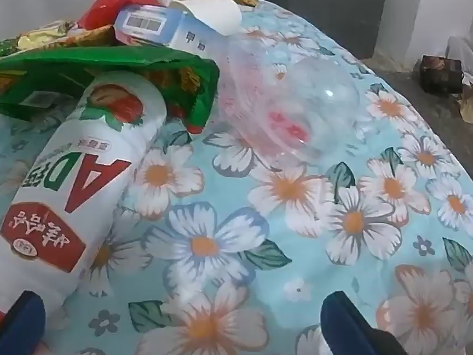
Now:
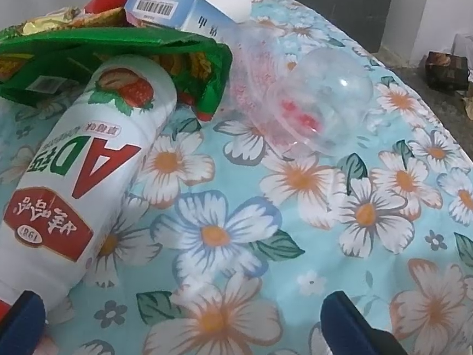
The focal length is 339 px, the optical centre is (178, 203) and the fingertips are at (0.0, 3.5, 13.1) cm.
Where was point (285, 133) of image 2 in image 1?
[273, 144]
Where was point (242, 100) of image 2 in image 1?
[230, 112]
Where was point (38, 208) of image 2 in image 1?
[32, 222]
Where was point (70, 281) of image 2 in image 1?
[65, 291]
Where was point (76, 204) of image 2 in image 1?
[69, 218]
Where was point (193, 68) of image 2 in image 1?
[183, 82]
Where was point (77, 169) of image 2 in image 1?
[69, 184]
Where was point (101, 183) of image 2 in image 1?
[93, 197]
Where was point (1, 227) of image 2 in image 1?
out of view
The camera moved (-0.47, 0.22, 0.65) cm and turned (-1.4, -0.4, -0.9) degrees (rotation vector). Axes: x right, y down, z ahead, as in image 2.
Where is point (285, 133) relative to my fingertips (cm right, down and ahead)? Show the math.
Same point in image 1: (273, 144)
Lens distortion: small
With the camera's turn undone = (273, 144) rotated by (1.4, 0.4, 0.9) degrees = (277, 137)
Disparity in x = 277 - 285 = -8 px, too small to triangulate
Estimated depth ≈ 23.6 cm
Right of the camera ≈ 7.8 cm
Down from the camera ≈ -5.1 cm
Offset = (right, down, depth) - fingertips = (7.8, -5.1, 23.6) - (0.0, 3.5, 13.1) = (7.8, -8.6, 10.5) cm
Between the fingers? no
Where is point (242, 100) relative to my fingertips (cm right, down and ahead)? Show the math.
Same point in image 1: (230, 112)
Lens distortion: small
With the camera's turn undone = (230, 112) rotated by (1.4, 0.4, 0.9) degrees = (234, 104)
Disparity in x = 234 - 242 = -8 px, too small to triangulate
Estimated depth ≈ 25.4 cm
Right of the camera ≈ 5.0 cm
Down from the camera ≈ -8.1 cm
Offset = (right, down, depth) - fingertips = (5.0, -8.1, 25.4) - (0.0, 3.5, 13.1) = (5.0, -11.6, 12.3) cm
Between the fingers? no
